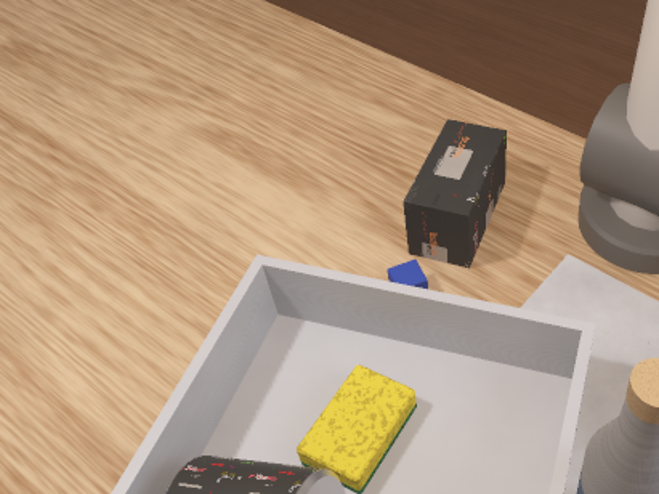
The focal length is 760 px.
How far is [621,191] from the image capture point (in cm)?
67.0

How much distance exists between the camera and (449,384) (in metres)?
0.654

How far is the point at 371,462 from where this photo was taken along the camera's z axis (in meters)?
0.596

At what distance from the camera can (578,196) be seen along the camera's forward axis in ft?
2.578

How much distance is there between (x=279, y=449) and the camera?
2.105ft

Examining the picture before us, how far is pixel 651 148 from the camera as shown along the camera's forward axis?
63.0 cm

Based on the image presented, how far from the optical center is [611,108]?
2.156ft

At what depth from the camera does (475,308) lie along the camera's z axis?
615 mm

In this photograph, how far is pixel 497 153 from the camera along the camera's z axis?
0.744m
